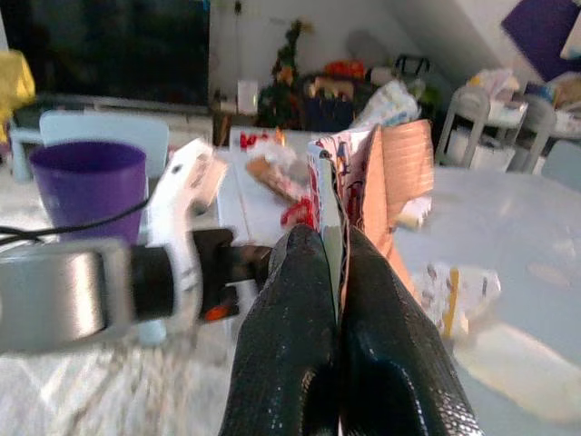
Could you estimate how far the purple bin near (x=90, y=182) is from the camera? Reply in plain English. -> Somewhere near 89 cm.
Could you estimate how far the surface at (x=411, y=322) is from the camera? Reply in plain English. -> Somewhere near 6 cm.
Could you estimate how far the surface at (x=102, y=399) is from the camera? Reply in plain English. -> Somewhere near 101 cm.
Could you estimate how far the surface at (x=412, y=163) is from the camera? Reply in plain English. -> Somewhere near 17 cm.
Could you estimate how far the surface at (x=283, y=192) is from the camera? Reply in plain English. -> Somewhere near 51 cm.
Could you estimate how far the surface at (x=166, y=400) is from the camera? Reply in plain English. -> Somewhere near 102 cm.
